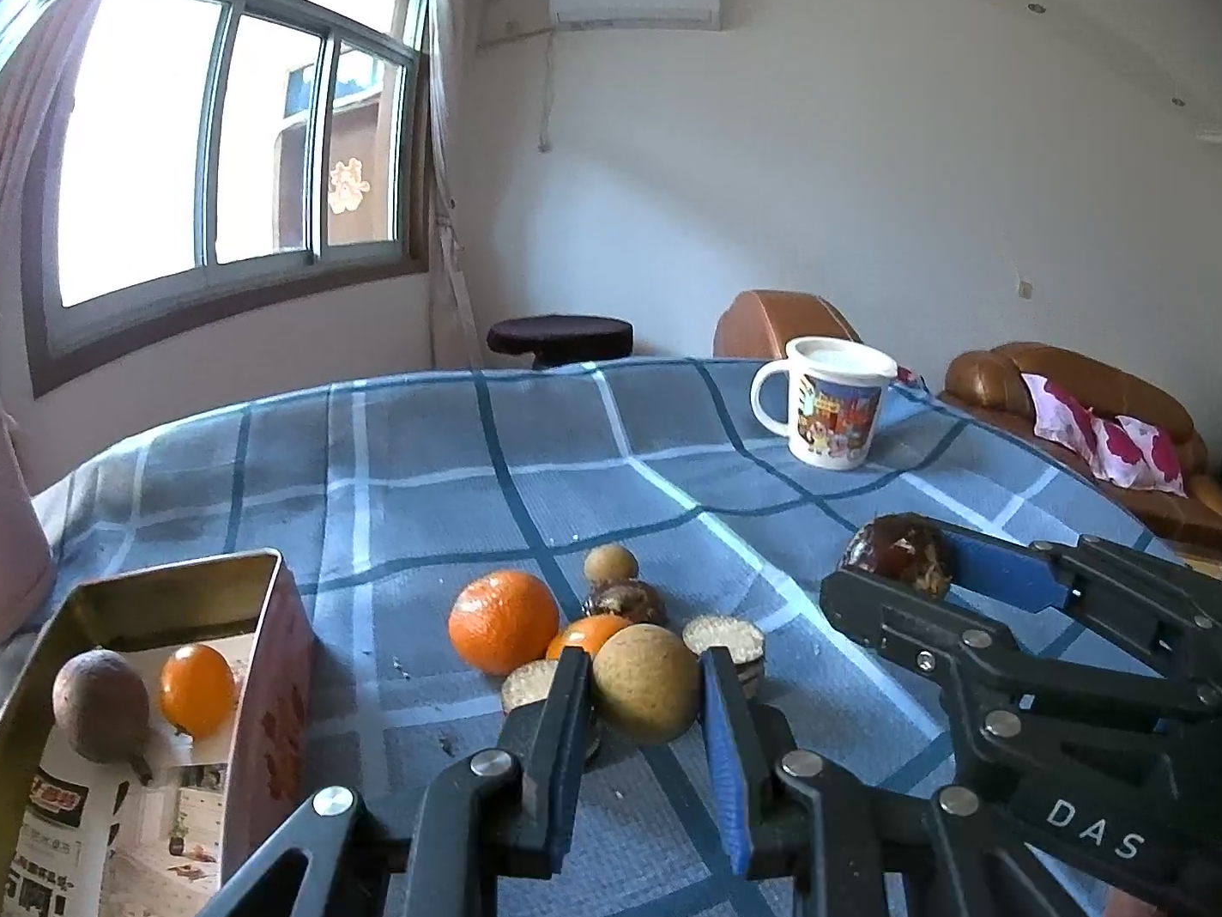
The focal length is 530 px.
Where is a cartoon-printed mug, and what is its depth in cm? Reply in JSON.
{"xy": [837, 385], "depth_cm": 38.4}
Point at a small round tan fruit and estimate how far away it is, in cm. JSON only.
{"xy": [645, 676], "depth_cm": 10.4}
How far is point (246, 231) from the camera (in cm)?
107.0
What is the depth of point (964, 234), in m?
1.95
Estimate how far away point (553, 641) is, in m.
0.20
